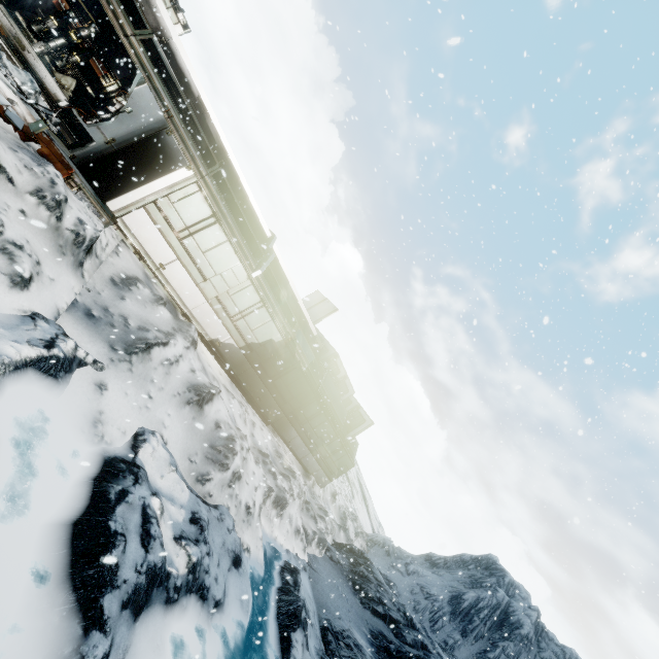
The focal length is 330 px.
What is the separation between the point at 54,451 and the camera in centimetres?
487

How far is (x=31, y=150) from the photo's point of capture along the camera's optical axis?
6949 mm

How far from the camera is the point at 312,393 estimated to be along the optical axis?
16.5 meters

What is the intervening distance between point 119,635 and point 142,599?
50cm

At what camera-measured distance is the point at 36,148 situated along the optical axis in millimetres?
7723

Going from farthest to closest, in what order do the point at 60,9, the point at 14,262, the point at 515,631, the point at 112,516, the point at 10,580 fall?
the point at 515,631, the point at 60,9, the point at 14,262, the point at 112,516, the point at 10,580

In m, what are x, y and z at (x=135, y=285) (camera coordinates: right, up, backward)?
(-5.26, 1.19, -8.94)

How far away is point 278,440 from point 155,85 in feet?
50.3

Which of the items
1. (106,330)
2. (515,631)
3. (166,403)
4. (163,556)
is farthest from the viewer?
(515,631)

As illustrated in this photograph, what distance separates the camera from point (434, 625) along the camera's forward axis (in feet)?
81.8

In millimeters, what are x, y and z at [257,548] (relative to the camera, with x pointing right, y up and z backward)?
(-2033, -6215, -9359)

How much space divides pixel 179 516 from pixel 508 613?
32.8 meters

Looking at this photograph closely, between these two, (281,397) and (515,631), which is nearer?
(281,397)

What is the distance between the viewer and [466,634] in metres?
24.7

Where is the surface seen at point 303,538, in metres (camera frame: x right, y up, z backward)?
(-1.06, -8.42, -13.31)

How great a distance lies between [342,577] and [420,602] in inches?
646

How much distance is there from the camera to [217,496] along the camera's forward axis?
27.2 ft

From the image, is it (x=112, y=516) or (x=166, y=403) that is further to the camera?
(x=166, y=403)

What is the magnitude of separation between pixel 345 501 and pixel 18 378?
31009mm

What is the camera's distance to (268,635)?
7.68 meters

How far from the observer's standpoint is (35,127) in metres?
7.62

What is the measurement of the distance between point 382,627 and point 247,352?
43.4 feet

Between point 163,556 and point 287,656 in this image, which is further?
point 287,656
